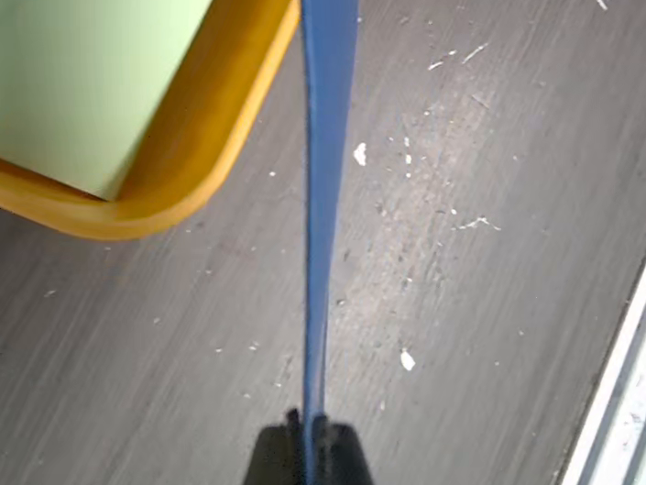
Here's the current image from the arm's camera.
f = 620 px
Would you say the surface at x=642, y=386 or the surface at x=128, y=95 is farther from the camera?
surface at x=642, y=386
